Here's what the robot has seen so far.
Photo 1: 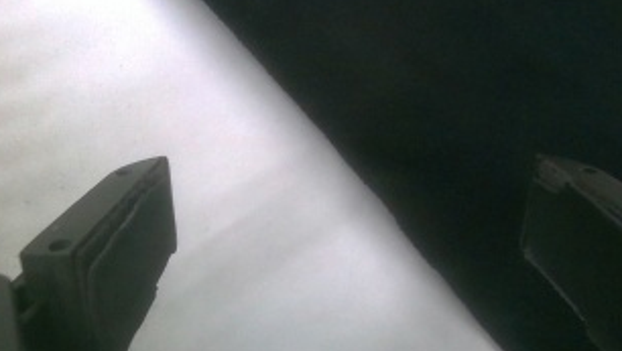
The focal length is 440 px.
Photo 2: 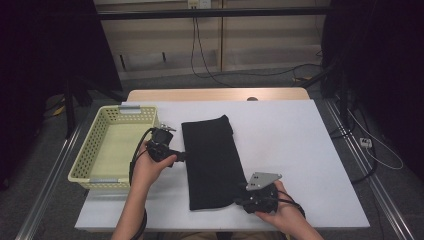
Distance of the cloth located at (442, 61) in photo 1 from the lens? 0.165 metres
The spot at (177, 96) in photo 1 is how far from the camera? 0.155 metres
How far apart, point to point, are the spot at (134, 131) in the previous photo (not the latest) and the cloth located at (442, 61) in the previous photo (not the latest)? 0.114 metres
